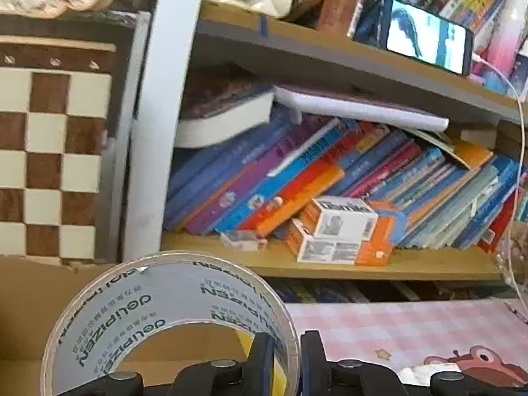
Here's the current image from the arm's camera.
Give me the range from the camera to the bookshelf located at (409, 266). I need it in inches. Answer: 26.9 inches
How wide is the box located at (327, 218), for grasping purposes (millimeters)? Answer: 58 millimeters
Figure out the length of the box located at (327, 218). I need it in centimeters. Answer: 10.3 centimeters
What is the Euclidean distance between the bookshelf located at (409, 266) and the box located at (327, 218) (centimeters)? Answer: 18.2 centimeters
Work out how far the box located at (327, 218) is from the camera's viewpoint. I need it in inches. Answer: 22.9 inches
